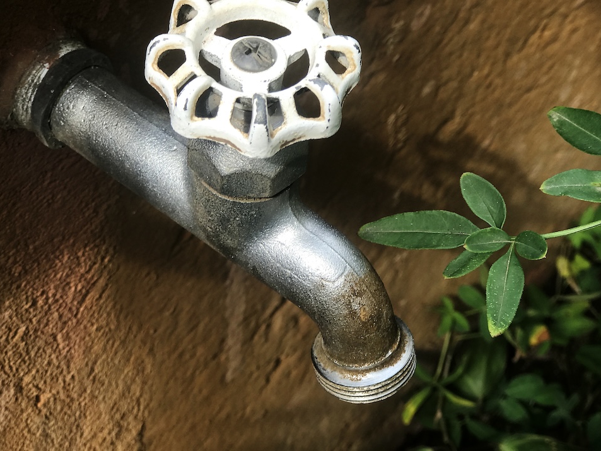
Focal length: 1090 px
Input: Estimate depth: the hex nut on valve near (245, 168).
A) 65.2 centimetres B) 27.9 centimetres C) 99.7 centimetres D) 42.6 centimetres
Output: B)
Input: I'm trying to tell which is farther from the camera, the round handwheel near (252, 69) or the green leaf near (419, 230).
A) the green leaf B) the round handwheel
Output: A)
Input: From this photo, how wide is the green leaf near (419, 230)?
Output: 1.1 centimetres
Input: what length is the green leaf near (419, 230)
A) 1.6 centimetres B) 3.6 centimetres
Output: B)
